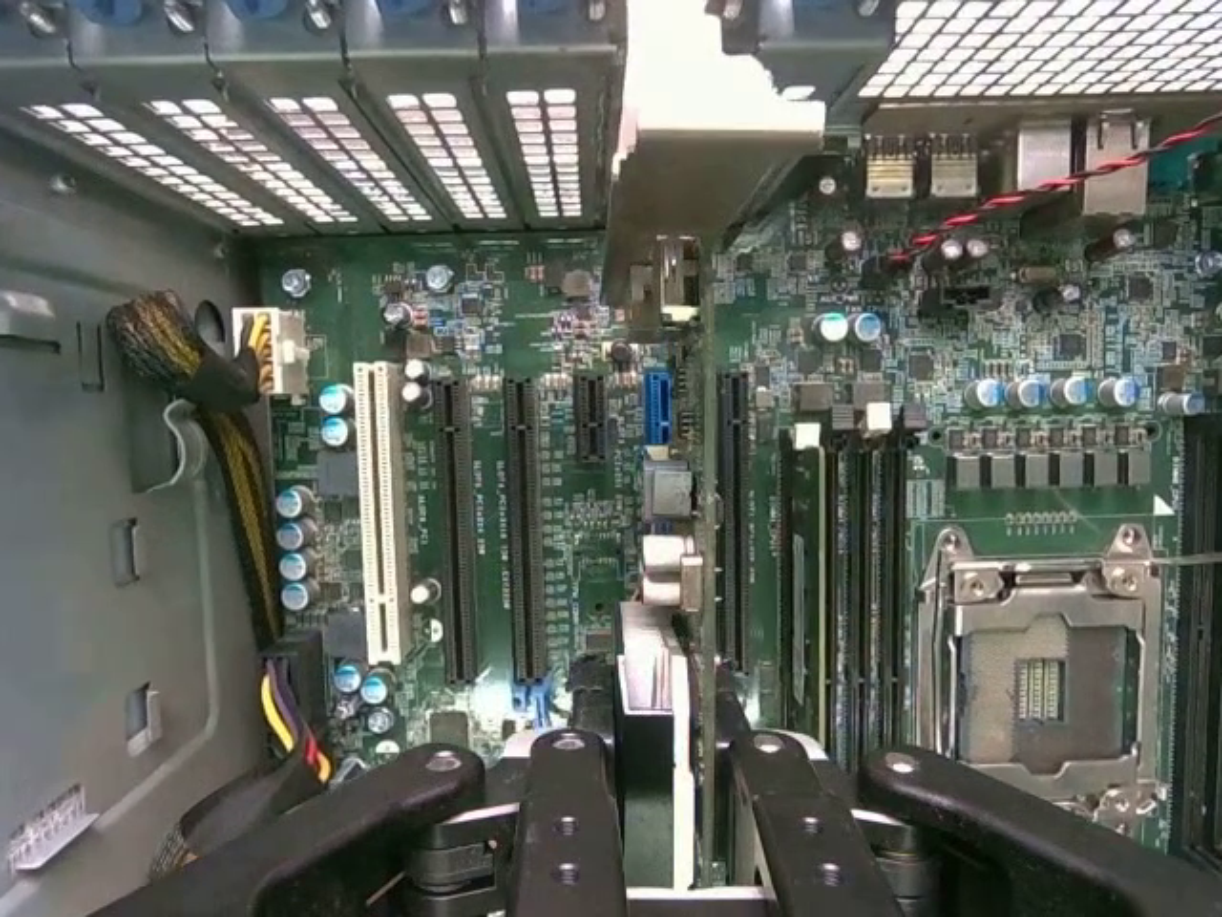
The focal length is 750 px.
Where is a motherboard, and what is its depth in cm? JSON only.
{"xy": [948, 434], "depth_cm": 22.4}
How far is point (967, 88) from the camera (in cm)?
17.6
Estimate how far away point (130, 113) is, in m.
0.127
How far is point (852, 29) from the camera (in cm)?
11.1
